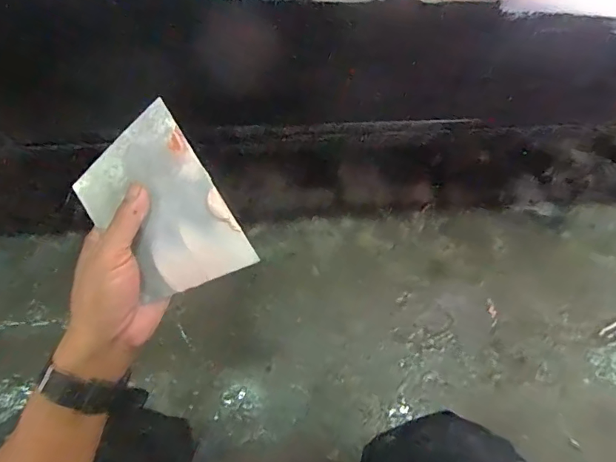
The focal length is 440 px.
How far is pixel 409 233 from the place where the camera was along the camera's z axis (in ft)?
3.174

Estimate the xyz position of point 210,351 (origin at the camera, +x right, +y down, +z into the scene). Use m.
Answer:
(-0.184, 0.226, 0.821)

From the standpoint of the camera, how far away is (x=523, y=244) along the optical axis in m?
0.951

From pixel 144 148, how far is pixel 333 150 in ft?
2.068

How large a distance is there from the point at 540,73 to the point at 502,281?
1.513 feet

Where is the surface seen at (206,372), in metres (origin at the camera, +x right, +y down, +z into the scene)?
(-0.188, 0.262, 0.806)

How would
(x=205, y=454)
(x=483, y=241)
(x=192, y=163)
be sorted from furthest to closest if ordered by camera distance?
(x=483, y=241)
(x=205, y=454)
(x=192, y=163)

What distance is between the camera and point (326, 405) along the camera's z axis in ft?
2.625

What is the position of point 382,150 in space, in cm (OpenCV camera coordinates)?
(15.8, -17.3, 96.8)

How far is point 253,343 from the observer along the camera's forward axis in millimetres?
830

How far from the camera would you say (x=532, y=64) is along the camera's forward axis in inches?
38.90

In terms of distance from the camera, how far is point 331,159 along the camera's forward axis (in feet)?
3.103

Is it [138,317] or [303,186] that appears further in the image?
[303,186]

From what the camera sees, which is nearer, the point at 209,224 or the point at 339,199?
the point at 209,224

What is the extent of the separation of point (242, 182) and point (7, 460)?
24.86 inches

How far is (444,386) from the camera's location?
0.814 meters

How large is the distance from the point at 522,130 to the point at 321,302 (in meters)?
0.580

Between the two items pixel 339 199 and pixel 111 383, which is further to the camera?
pixel 339 199

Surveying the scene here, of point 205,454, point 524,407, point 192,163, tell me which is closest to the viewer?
point 192,163

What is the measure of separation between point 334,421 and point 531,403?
1.182 feet

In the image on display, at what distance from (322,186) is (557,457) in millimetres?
643

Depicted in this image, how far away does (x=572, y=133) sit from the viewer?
3.268 ft

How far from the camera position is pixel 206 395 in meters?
0.788
